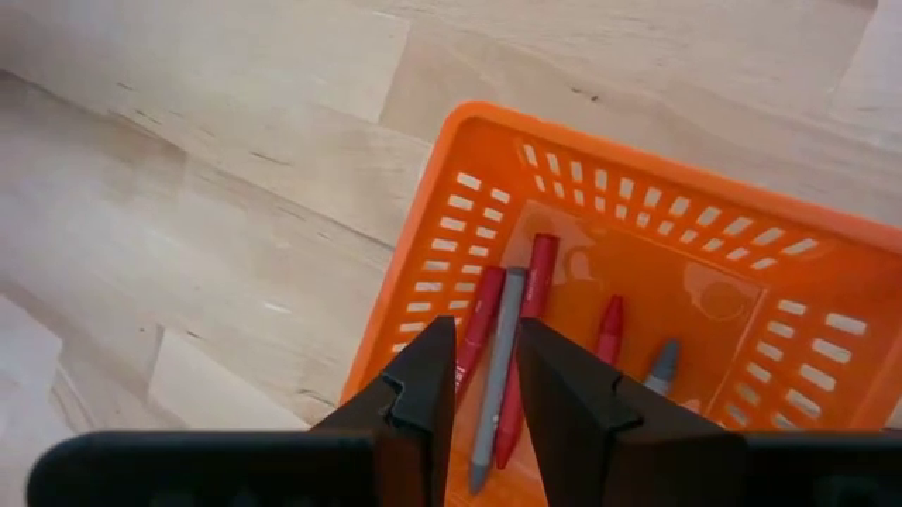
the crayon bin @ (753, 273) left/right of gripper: Right.
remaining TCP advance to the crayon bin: 36 mm.
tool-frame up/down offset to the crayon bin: 1 mm up.
